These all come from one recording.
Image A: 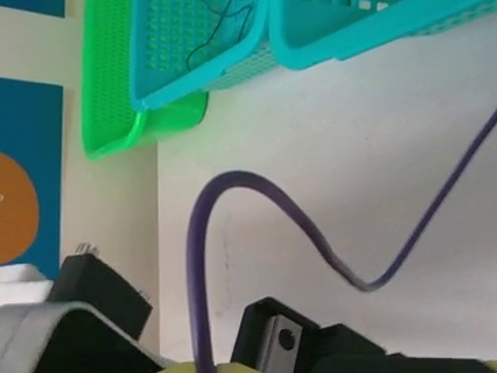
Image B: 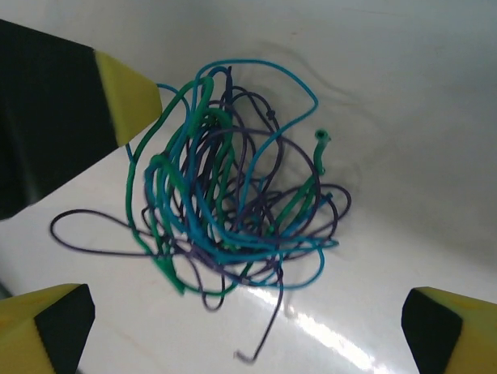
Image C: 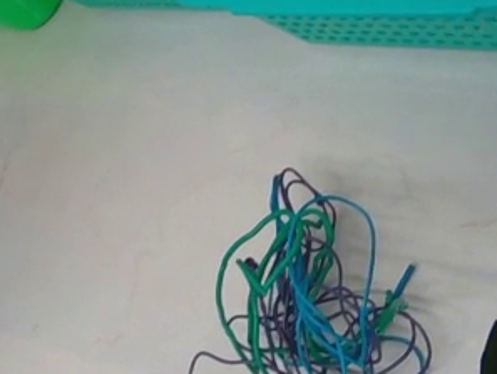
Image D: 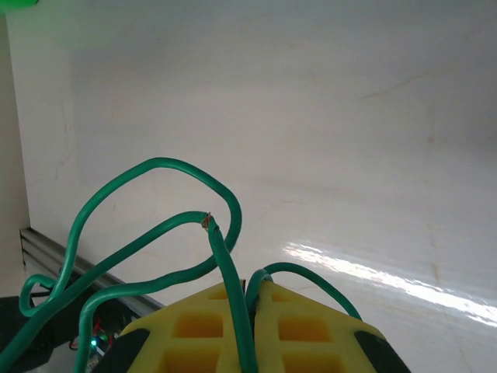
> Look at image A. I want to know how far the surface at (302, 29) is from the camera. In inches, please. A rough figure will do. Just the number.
13
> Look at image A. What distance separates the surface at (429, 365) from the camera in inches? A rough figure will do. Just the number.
4
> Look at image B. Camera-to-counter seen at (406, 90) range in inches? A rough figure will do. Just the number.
6
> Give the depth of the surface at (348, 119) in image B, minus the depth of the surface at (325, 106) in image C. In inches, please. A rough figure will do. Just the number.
-11
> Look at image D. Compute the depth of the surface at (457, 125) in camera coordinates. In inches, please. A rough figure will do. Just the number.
6
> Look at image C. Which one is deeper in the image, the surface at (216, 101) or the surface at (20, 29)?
surface at (20, 29)
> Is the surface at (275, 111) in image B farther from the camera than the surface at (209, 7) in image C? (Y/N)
N.
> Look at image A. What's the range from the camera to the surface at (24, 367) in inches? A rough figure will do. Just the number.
4
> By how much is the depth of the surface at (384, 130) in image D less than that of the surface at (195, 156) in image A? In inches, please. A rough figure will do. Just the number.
19
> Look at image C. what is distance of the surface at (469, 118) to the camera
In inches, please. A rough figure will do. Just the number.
15
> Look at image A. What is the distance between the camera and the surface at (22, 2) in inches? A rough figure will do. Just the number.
30
